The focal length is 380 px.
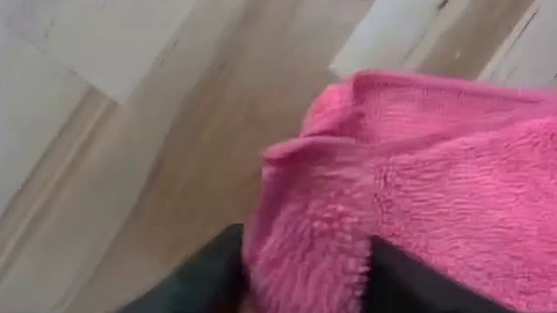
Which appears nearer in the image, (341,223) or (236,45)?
(341,223)

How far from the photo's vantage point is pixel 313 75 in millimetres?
124

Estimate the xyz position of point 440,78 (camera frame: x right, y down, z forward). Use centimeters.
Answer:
(5.4, -2.6, 12.9)

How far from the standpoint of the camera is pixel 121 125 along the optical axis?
0.376ft

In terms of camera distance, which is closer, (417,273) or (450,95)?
(417,273)

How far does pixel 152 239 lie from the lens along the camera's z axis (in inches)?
4.68

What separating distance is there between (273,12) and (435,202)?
78 millimetres

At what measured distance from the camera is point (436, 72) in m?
0.13

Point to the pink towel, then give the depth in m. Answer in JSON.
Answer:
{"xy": [315, 215], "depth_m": 0.092}

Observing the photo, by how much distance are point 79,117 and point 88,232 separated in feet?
0.12

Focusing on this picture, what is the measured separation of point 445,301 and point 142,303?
0.05 m

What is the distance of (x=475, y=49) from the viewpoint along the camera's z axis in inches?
5.22

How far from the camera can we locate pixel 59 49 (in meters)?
0.11

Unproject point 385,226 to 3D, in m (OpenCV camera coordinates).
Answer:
(0.032, 0.021, 0.112)

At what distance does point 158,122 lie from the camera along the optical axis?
11.6 cm

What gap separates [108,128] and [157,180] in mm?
22

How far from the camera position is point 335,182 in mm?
96

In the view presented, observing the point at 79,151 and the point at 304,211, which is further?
the point at 79,151
